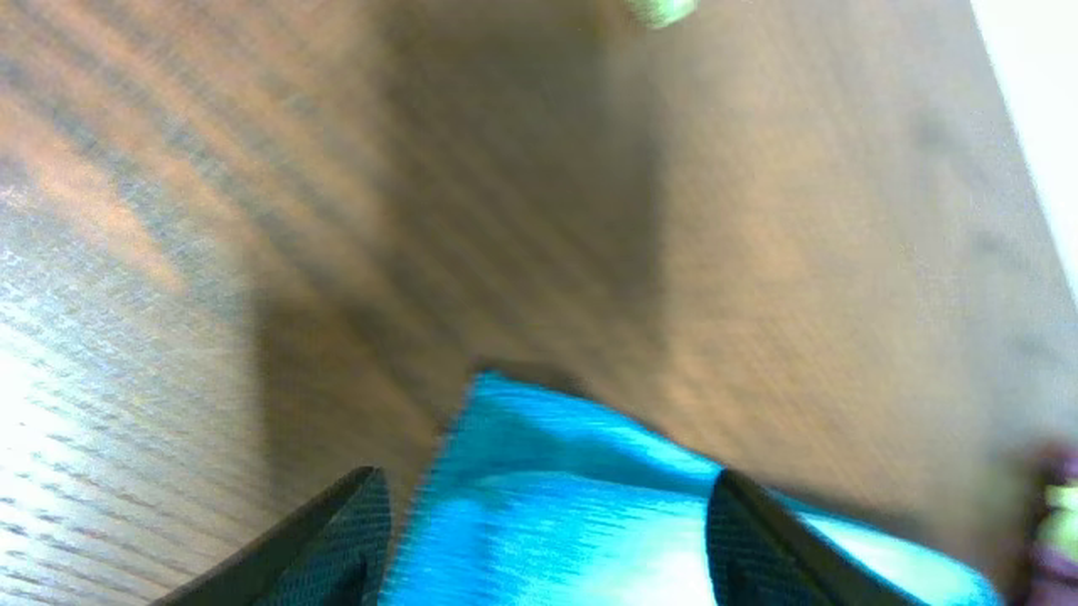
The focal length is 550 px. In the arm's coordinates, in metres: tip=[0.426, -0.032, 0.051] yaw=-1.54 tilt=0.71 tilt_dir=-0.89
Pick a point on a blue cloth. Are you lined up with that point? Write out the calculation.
Blue cloth: pixel (560, 515)
Spot straight below the gripper: (410, 418)
Offset right in the image ≈ 0.043 m
Offset up in the image ≈ -0.034 m
Image right, in the arm's axes = (cos(yaw), sin(yaw)) = (cos(-1.54), sin(-1.54)) = (0.031, -1.000)
Image up, in the arm's axes = (-sin(yaw), cos(yaw)) = (1.000, 0.031)
Move = offset right × image right + offset up × image up = 0.043 × (0.031, -1.000) + (-0.034) × (1.000, 0.031) = (-0.033, -0.044) m
New position = tip + move = (0.426, -0.032) + (-0.033, -0.044) = (0.393, -0.076) m
Length of the move = √((-0.033)² + (-0.044)²) = 0.055 m
Lined up (within 0.02 m)? 0.055 ≥ 0.02, so no
